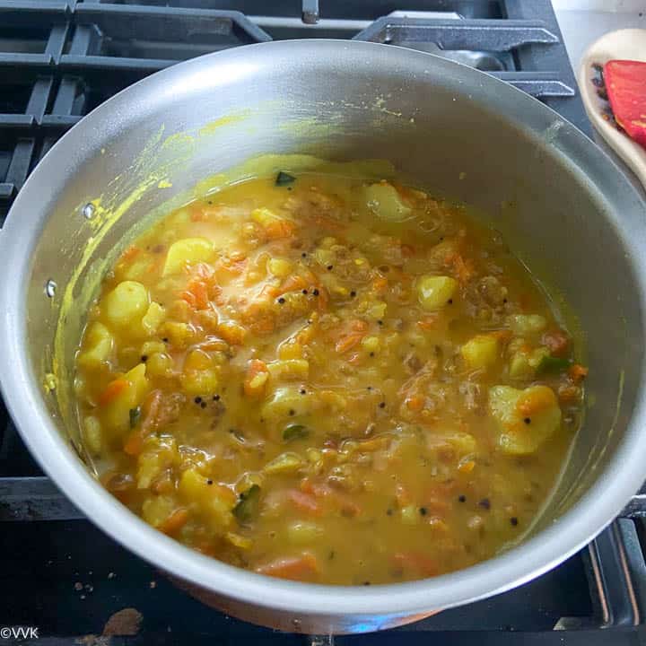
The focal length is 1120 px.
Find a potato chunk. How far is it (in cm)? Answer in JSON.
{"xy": [524, 417], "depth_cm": 40.8}
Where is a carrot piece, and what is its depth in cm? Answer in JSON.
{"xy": [292, 567], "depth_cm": 36.8}
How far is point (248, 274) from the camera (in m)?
0.44
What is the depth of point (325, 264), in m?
0.45
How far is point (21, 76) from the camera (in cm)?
46.5
